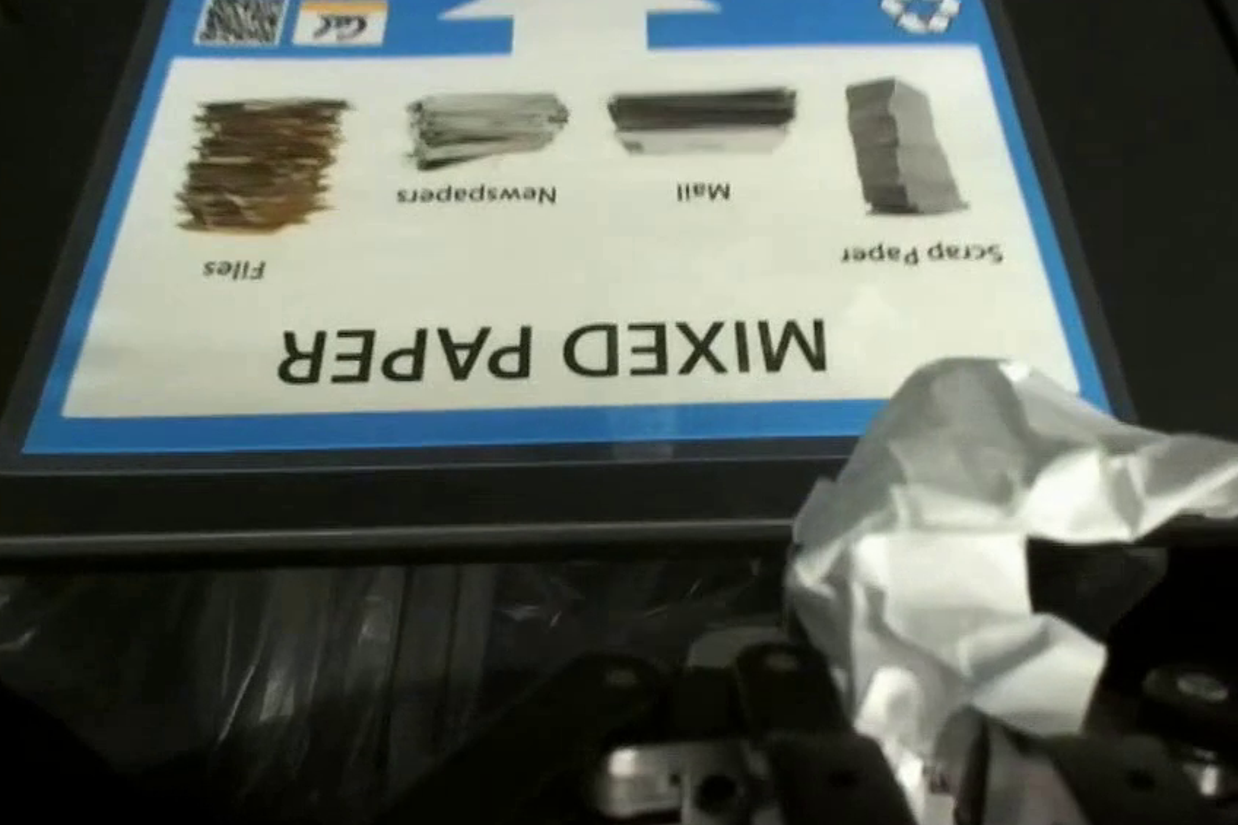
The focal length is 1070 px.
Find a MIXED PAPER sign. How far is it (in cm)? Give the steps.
Position in the image: (555, 282)
Edge pixels: (82, 204), (1060, 188)
Size in the image = √((1060 − 82)² + (204 − 188)²) = 978 px
Real size ≈ 29.6 cm
Distance = focal length × real size / size in the image = 1070 × 29.6 / 978 = 32.4 cm
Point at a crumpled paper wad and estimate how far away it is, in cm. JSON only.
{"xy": [946, 576], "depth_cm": 13.8}
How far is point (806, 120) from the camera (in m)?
0.344
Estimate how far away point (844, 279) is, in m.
0.308
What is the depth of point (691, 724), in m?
0.123
